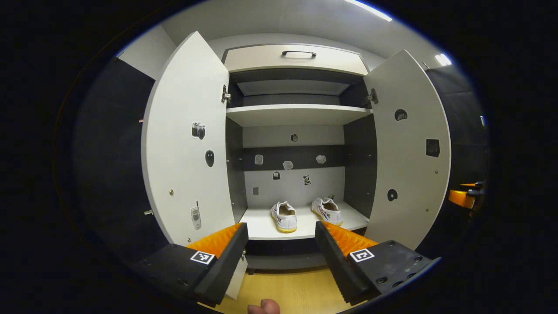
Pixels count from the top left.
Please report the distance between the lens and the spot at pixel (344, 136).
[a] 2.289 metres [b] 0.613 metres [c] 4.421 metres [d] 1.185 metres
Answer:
[b] 0.613 metres
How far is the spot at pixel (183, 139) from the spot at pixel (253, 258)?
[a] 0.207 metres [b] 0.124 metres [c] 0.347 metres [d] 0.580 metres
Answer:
[d] 0.580 metres
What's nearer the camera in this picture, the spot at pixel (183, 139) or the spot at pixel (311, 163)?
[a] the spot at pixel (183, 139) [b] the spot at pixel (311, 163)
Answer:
[a] the spot at pixel (183, 139)
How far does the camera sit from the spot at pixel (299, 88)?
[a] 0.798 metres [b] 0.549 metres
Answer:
[b] 0.549 metres
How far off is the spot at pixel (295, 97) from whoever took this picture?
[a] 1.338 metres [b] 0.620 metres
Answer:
[b] 0.620 metres
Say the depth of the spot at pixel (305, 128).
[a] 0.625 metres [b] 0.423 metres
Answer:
[a] 0.625 metres
